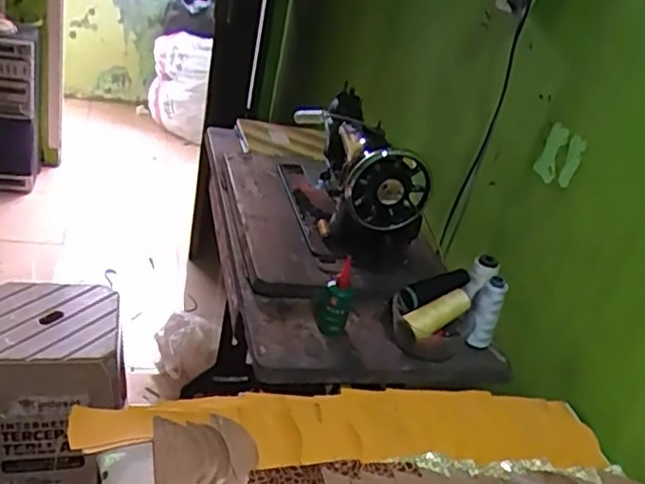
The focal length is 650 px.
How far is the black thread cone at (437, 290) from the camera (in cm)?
98.5
